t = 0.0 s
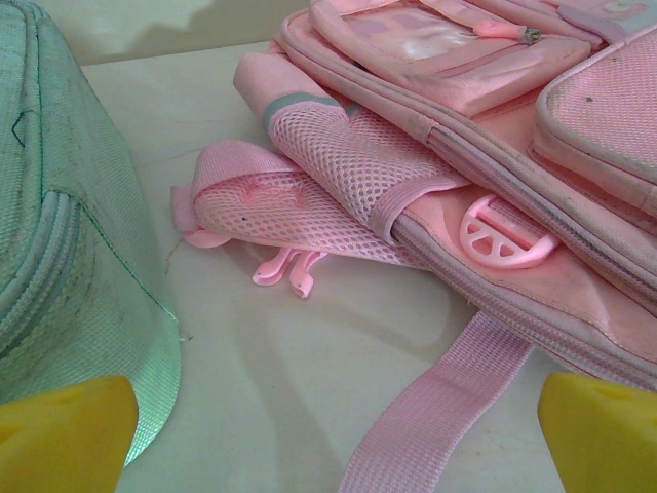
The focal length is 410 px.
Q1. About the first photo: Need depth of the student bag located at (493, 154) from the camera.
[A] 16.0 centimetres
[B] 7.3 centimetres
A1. A

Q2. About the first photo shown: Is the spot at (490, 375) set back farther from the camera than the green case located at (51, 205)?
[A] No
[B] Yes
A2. B

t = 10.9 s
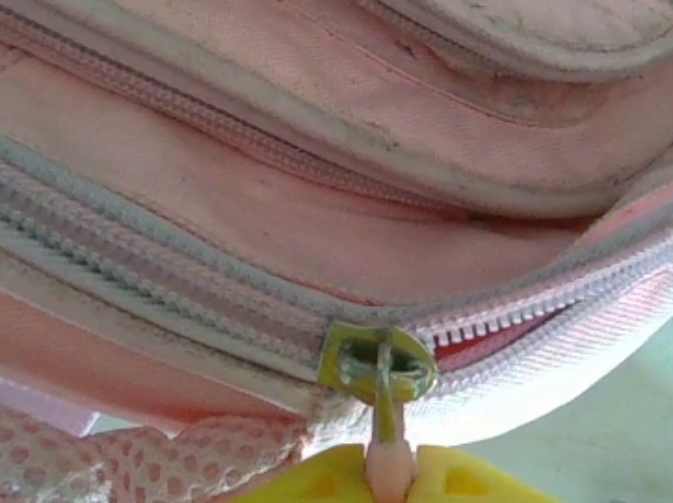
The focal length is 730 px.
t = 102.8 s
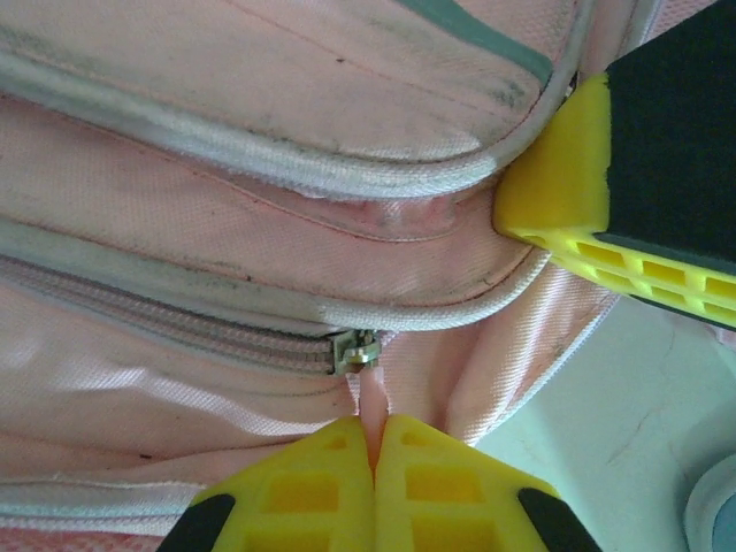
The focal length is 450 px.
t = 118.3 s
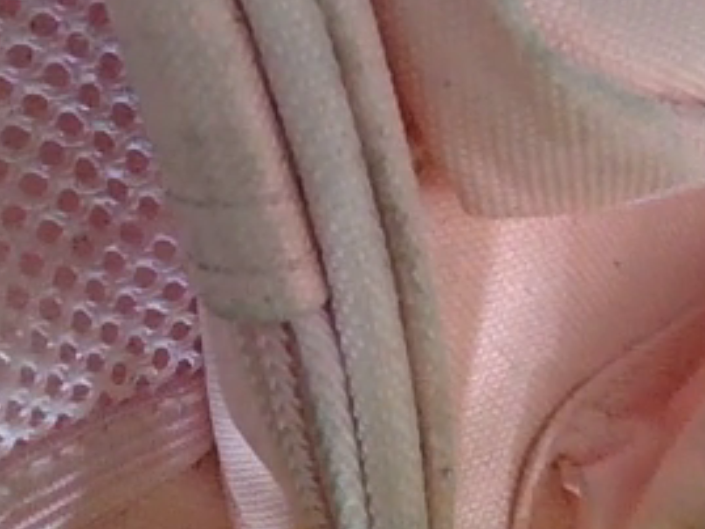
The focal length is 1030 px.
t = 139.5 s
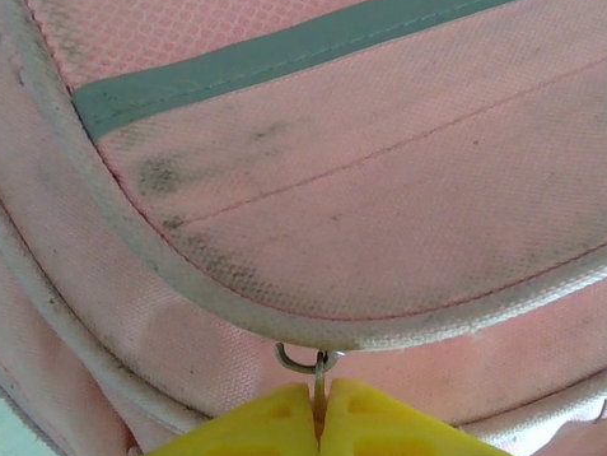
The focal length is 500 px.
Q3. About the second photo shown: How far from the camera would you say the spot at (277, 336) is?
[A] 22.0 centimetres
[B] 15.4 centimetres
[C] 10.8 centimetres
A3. C

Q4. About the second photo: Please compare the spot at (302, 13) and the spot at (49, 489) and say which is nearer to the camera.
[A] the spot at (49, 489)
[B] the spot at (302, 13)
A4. A

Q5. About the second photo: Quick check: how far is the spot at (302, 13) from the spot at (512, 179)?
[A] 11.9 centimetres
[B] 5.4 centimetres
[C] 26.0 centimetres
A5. B

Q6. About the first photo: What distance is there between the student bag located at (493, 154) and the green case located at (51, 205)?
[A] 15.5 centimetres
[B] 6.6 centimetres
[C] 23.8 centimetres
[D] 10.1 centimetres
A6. A

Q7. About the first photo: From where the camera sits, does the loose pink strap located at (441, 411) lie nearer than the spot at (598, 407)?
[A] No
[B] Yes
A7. A

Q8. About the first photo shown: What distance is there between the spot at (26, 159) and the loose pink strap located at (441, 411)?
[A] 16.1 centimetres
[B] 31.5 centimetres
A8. A

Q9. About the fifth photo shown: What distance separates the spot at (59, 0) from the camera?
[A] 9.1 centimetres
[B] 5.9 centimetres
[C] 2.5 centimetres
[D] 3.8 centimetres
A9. A

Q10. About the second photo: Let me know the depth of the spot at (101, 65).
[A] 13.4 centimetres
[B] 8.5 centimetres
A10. A

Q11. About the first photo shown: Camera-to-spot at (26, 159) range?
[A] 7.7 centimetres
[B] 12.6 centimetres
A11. B

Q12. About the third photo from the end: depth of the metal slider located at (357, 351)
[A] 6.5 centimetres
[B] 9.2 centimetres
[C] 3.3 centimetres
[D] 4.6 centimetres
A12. B

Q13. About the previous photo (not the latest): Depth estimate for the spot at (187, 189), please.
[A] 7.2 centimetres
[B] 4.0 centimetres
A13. A

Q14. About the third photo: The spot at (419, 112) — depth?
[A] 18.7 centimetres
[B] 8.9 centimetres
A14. B

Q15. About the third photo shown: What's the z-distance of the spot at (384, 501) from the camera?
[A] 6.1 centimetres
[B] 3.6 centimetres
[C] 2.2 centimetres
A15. A

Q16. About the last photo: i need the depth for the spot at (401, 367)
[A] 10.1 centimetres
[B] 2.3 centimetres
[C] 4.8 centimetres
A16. A

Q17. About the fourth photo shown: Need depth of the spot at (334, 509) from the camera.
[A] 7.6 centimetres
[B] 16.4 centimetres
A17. A

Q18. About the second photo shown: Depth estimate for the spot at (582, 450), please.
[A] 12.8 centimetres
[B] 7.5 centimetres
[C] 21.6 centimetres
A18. C

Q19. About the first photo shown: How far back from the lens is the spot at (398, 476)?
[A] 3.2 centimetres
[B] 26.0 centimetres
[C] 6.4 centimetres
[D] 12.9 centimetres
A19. D

